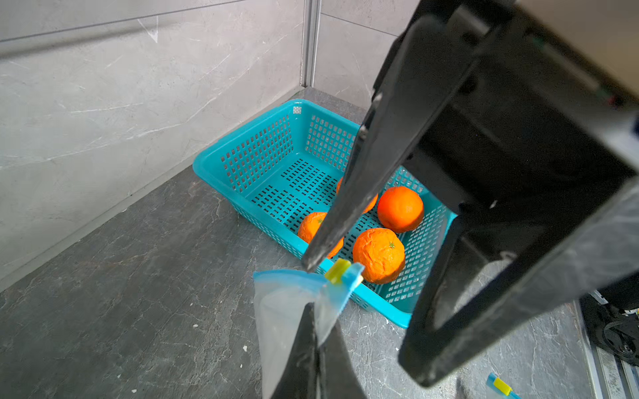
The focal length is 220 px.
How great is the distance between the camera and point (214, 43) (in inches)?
17.11

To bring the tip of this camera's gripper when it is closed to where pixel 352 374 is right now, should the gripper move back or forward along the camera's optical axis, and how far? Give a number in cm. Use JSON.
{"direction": "back", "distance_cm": 3.5}

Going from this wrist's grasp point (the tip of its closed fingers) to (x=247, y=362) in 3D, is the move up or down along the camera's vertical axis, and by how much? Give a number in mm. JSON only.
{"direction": "down", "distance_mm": 141}

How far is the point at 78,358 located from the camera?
0.250 metres

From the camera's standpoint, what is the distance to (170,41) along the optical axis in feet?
1.197

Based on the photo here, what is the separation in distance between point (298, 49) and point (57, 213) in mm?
648

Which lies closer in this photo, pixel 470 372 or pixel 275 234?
pixel 275 234

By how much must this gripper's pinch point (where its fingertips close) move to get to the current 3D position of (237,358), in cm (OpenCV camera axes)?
(-9.7, 13.8, 17.2)

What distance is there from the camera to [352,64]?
0.678 meters

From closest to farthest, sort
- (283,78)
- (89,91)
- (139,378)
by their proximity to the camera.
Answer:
1. (139,378)
2. (89,91)
3. (283,78)

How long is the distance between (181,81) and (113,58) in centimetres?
10.5

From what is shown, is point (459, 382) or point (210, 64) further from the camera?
point (210, 64)

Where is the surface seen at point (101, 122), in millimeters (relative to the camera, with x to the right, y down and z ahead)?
(-320, -94, 328)

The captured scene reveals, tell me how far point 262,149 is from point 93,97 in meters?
0.238

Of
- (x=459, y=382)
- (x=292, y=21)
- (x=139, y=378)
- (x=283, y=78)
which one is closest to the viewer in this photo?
(x=139, y=378)

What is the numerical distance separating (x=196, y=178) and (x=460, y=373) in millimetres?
503

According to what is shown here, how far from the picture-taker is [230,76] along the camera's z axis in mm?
500

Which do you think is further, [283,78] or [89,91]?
[283,78]

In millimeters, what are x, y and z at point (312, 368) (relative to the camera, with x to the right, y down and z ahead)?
(-2, 47, 63)

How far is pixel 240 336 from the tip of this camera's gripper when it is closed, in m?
0.243

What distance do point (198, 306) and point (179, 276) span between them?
5.2cm

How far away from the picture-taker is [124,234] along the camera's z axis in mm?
346

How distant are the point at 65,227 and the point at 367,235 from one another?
0.457 m

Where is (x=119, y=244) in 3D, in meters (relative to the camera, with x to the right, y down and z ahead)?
(-0.299, 0.077, 0.335)

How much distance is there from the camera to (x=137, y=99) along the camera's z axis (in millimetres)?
358

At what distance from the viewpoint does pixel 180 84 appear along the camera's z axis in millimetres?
409

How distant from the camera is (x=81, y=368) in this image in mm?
245
